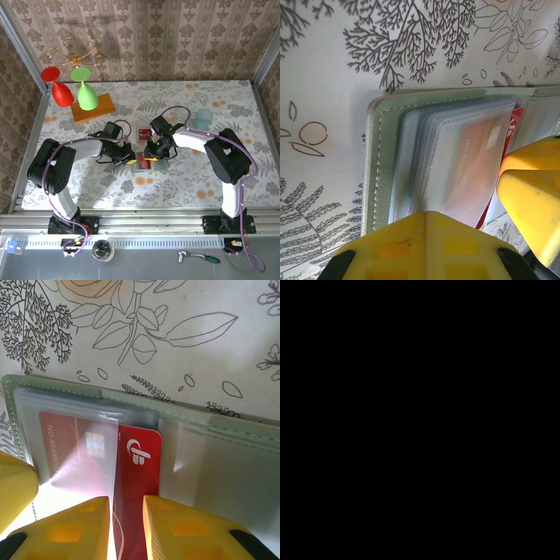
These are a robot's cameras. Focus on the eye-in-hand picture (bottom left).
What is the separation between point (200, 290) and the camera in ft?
0.21

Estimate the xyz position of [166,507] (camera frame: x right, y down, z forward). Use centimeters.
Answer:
(0.9, 3.0, 7.9)

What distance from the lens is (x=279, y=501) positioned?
0.07 meters

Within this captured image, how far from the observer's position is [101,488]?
103 millimetres

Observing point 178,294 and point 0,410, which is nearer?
point 178,294

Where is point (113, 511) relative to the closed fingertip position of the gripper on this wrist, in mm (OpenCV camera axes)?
(-7, 7, 11)

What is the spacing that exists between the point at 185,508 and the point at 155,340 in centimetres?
5.7

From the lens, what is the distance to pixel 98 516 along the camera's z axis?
72 millimetres

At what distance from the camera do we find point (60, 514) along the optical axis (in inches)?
2.88

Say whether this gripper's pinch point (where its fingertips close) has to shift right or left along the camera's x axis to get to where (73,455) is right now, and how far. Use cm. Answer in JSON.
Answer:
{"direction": "left", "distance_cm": 2.5}

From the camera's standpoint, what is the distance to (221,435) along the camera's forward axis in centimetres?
7.3

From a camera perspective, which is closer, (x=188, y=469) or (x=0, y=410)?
(x=188, y=469)

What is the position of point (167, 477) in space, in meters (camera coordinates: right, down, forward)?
(0.010, 0.022, 0.088)

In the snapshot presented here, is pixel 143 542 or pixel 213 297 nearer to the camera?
pixel 213 297

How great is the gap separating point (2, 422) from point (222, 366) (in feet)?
0.43

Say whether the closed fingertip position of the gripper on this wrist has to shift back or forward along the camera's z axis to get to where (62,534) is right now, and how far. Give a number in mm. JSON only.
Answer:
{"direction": "back", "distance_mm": 24}

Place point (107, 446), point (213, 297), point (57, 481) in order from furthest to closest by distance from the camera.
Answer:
point (57, 481), point (107, 446), point (213, 297)

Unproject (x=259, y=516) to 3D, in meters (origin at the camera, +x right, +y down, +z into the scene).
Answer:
(0.039, 0.032, 0.077)

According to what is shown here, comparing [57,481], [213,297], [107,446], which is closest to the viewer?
[213,297]

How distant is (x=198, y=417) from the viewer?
0.242ft

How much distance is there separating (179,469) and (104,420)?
3.3 centimetres

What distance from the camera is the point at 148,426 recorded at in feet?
0.27

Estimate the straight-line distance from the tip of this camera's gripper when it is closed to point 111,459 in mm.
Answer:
21

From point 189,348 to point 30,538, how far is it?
0.07 metres

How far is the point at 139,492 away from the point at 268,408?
5.6 centimetres

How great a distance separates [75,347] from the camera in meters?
0.09
